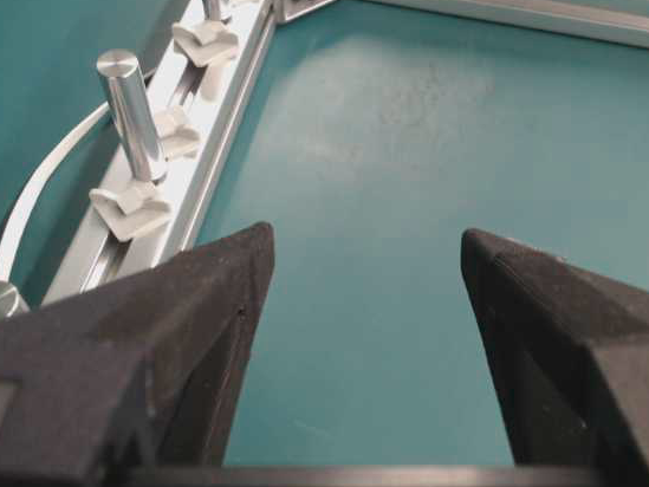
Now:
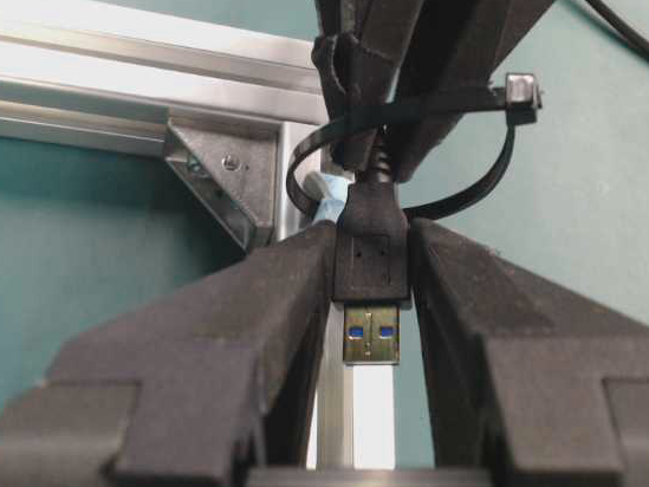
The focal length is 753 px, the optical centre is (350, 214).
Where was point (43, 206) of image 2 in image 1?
out of view
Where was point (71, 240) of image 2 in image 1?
out of view
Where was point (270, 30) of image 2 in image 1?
out of view
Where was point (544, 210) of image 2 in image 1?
out of view
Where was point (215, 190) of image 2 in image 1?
out of view
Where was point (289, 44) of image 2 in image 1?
out of view
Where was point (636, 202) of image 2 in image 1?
out of view
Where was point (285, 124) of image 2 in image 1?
out of view
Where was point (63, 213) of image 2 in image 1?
out of view
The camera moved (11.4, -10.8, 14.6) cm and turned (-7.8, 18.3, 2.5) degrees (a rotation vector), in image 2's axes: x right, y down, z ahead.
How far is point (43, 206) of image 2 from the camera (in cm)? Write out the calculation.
In image 1: out of view, so can't triangulate
Depth by eye ≈ 21.0 cm
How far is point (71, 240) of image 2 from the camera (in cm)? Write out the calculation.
In image 1: out of view, so can't triangulate
Depth by eye ≈ 20.8 cm
